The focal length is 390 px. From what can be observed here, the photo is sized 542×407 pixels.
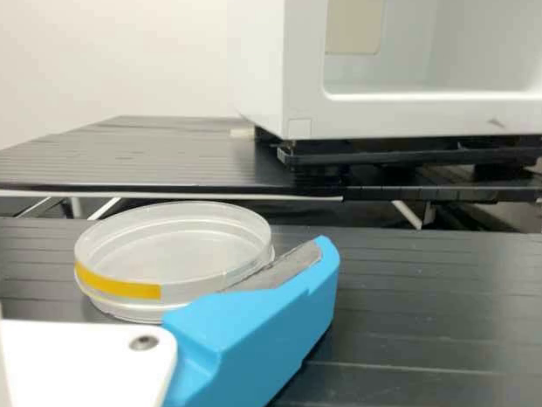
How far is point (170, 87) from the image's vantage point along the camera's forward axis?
100.6cm

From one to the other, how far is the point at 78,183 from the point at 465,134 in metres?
0.406

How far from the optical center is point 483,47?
20.74 inches

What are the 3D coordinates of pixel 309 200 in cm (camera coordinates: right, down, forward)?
(4.0, -0.3, 41.0)

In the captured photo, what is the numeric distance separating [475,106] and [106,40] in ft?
2.920

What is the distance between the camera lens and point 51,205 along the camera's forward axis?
0.417 meters

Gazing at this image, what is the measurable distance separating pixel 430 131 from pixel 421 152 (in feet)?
0.094

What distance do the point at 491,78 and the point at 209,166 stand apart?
0.381 meters

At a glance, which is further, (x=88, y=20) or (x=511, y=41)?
(x=88, y=20)

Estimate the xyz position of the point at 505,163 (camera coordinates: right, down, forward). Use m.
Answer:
(0.257, -0.043, 0.435)

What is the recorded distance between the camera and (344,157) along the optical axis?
38.8 centimetres

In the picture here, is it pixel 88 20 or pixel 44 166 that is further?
pixel 88 20

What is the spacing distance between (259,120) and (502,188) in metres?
0.268

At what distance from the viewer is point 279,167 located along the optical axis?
1.570 ft

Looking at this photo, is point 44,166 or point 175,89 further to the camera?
point 175,89

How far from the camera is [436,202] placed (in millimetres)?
411

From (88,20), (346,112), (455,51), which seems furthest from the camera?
(88,20)

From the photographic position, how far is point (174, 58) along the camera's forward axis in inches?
38.69

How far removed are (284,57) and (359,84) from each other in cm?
32.5

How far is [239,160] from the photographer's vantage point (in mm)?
510

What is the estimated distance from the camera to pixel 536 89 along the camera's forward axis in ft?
1.461

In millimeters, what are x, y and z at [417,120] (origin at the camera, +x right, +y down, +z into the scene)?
(148, -83, 400)

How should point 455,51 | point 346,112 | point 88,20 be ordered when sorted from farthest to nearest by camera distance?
point 88,20, point 455,51, point 346,112
